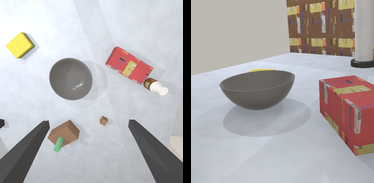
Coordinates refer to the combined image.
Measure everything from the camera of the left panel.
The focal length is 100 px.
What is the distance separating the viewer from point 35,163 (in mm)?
655

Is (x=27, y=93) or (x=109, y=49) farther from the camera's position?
(x=27, y=93)

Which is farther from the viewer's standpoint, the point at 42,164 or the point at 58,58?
the point at 42,164

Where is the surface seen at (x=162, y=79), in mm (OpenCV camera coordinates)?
(308, -52, 434)

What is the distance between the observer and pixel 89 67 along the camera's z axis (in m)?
0.42

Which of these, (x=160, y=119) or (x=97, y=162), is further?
(x=97, y=162)

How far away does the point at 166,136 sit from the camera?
54.8 centimetres

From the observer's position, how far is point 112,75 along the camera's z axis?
0.43 metres

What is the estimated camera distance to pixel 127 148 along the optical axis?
23.13 inches

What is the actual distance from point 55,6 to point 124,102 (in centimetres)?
46.8

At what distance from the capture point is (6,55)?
0.41 m

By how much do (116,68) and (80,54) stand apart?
0.16 m

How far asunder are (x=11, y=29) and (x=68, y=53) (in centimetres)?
22.9

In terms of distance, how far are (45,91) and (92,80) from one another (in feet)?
0.75

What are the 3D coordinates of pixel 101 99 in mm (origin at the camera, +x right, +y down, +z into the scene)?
(46, 38, 477)

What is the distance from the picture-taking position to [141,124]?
1.713 feet

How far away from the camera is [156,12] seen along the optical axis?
34.9cm
